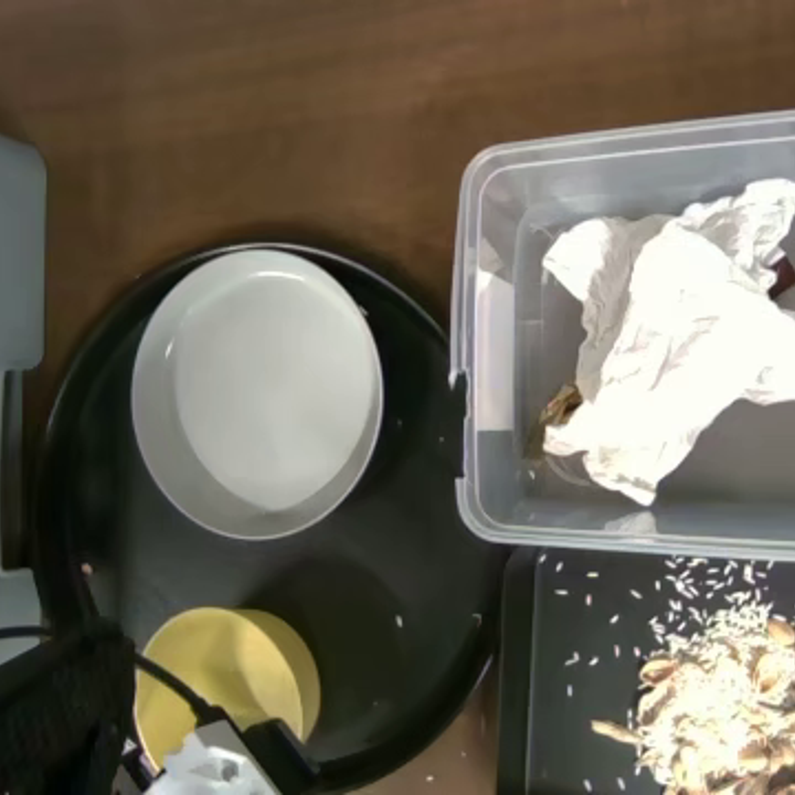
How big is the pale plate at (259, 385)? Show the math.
Real span: about 18.8 cm
Opposite edges: (256, 250), (256, 537)
Span in the image = 537 - 250 = 287 px
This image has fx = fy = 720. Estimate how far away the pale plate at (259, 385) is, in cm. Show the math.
Distance from the camera = focal length * real span / span in the image = 720 * 18.8 / 287 = 47.2 cm
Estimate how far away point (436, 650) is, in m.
0.443
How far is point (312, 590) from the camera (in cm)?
46.8
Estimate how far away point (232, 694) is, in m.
0.477
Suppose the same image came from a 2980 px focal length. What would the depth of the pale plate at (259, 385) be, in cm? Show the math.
Distance from the camera = focal length * real span / span in the image = 2980 * 18.8 / 287 = 195.2 cm
